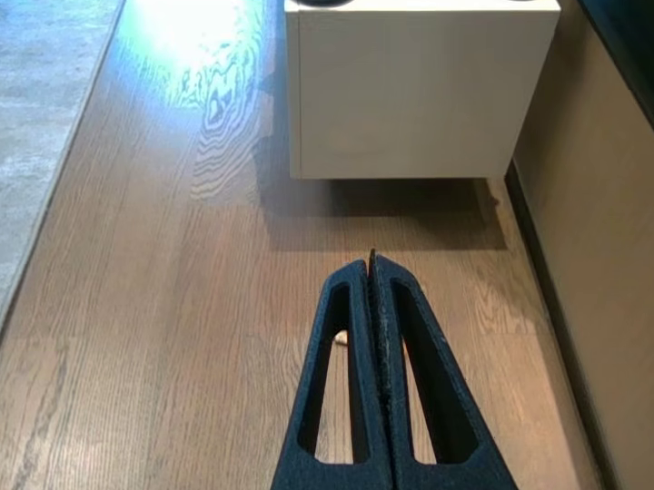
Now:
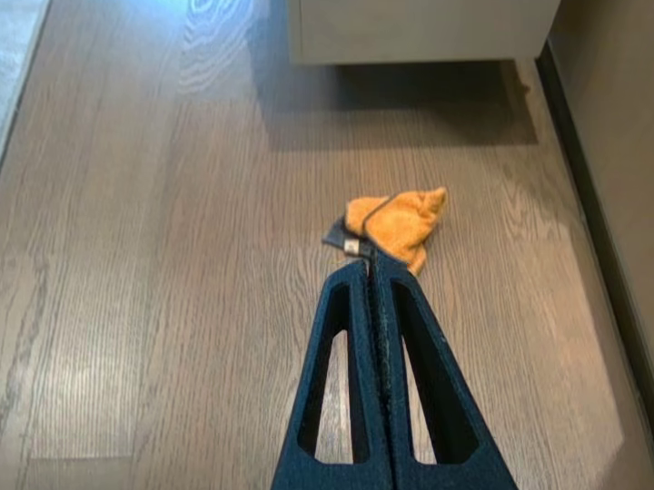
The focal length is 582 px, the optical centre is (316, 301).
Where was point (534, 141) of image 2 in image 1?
[503, 246]
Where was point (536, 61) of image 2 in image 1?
[504, 179]
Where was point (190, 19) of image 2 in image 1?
[203, 135]
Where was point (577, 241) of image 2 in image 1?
[541, 336]
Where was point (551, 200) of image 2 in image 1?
[519, 298]
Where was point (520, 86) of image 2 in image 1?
[491, 199]
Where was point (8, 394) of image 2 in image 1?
[25, 464]
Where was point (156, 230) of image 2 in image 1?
[167, 318]
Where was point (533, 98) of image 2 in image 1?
[502, 210]
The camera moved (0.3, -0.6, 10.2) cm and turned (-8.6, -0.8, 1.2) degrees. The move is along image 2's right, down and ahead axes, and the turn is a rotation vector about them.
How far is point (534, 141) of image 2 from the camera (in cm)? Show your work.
In image 1: (503, 246)
Lens distortion: small
With the camera's turn undone = (503, 246) rotated by (8.6, 0.8, -1.2) degrees = (515, 151)
Disparity in x = 515 - 534 = -19 px
Pixels from centre = 515 - 316 = 199 px
Depth = (focal length * move right - pixels from centre * move ahead) / disparity = (582 * 0.3 - 199 * 10.2) / (-19) = (174.6 - 2029.8) / (-19) = -1855.2 / (-19) = 97.6 cm
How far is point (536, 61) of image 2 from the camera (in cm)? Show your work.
In image 1: (504, 179)
Lens distortion: small
With the camera's turn undone = (504, 179) rotated by (8.6, 0.8, -1.2) degrees = (518, 79)
Disparity in x = 518 - 536 = -18 px
Pixels from centre = 518 - 316 = 202 px
Depth = (focal length * move right - pixels from centre * move ahead) / disparity = (582 * 0.3 - 202 * 10.2) / (-18) = (174.6 - 2060.4) / (-18) = -1885.8 / (-18) = 104.8 cm
